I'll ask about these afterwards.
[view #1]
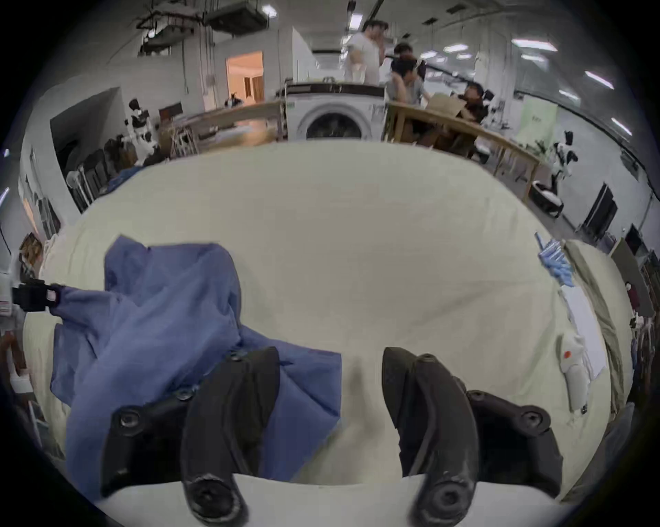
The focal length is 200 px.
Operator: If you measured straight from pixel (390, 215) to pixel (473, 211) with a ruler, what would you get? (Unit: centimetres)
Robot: approx. 21.5 centimeters
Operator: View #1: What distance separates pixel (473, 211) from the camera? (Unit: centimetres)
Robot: approx. 33.6 centimeters
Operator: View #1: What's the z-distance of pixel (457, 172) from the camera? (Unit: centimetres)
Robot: approx. 51.1 centimeters
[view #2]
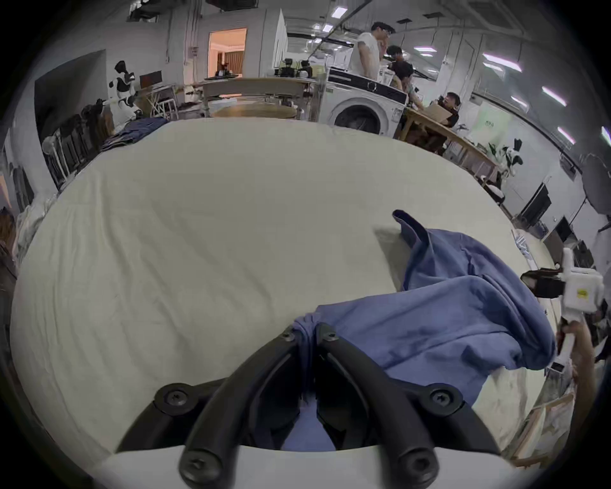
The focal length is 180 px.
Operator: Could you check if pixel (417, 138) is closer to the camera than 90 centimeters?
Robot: nope
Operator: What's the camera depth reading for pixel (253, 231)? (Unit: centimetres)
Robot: approx. 22.5 centimeters
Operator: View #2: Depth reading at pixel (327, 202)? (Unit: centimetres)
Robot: approx. 28.7 centimeters
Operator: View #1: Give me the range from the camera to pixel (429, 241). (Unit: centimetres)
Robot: approx. 26.3 centimeters
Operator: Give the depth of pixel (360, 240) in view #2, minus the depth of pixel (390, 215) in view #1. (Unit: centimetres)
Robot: -5.5 centimeters
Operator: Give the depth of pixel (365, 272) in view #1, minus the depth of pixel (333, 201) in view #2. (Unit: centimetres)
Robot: -7.1 centimeters
